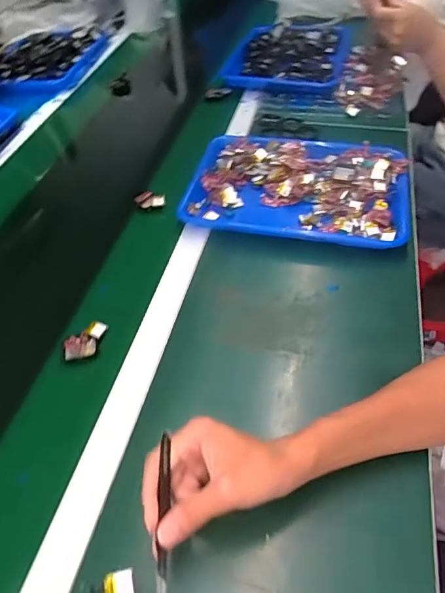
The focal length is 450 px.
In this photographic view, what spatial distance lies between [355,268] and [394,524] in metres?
0.32

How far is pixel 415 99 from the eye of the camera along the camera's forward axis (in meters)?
1.15

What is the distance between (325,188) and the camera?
0.71 m

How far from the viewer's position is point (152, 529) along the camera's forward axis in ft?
1.14

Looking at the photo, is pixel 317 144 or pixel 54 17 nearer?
pixel 317 144

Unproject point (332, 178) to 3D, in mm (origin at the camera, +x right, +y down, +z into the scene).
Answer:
(176, -189, 725)

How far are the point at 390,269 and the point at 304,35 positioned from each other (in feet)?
2.53

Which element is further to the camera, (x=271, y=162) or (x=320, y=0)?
(x=320, y=0)

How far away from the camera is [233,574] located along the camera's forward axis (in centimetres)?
38.6

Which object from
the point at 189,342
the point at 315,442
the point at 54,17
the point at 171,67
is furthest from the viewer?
the point at 171,67

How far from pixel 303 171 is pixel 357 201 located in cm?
10.1

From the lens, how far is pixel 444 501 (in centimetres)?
92.4

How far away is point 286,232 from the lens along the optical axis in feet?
2.12

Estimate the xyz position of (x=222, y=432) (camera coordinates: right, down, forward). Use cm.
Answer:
(0.0, 11.4, 37.8)

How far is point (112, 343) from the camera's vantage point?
56.9cm

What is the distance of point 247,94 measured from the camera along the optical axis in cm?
96.1

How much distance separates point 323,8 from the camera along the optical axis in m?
1.21

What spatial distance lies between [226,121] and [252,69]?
0.12 metres

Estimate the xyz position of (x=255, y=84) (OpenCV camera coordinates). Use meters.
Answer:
(0.069, -0.442, 0.944)

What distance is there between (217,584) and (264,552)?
0.05 metres

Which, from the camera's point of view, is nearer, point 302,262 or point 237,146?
point 302,262

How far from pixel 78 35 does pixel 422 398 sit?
1.28 metres

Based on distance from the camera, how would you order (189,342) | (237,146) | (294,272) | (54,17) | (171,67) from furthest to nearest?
(171,67)
(54,17)
(237,146)
(294,272)
(189,342)
